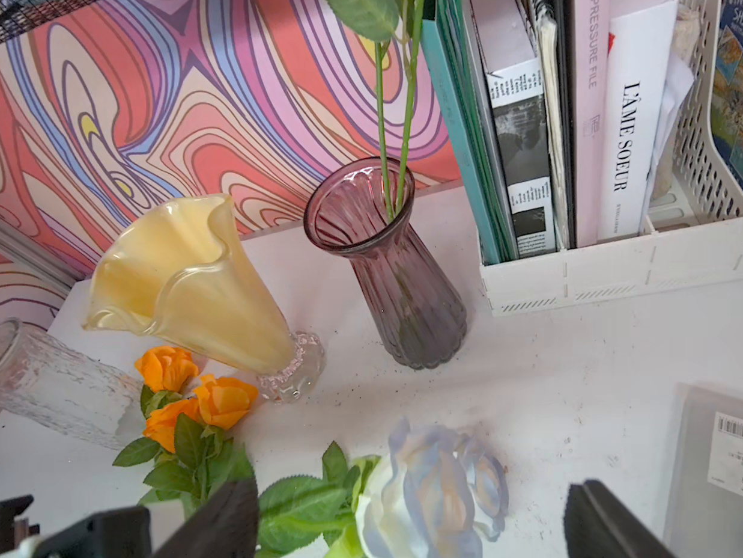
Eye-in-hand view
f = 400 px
### Hey, if I nudge the gripper 10 cm forward, are the fingertips going to end up short of the creamy yellow vase at (x=176, y=285)?
yes

### Which way must the creamy yellow vase at (x=176, y=285) move to be centred horizontally in the photo, right or left?
right

